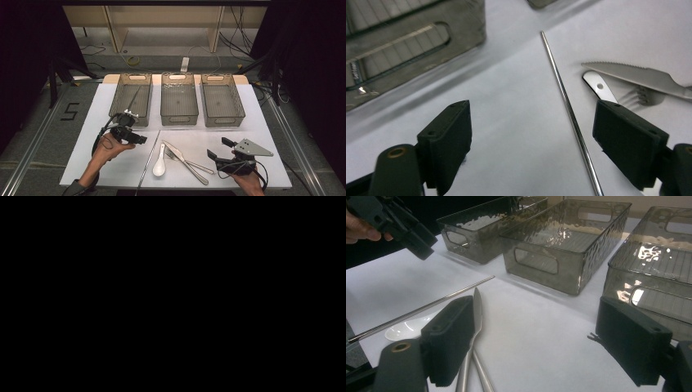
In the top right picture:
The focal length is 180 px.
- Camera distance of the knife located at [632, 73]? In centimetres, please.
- Maybe 17.8 cm.
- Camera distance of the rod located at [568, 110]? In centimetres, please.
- Maybe 17.5 cm.
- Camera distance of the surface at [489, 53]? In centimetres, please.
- Maybe 17.6 cm.
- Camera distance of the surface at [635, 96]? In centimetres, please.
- Maybe 18.7 cm.
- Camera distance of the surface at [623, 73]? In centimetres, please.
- Maybe 17.8 cm.
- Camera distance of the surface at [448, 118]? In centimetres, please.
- Maybe 7.7 cm.
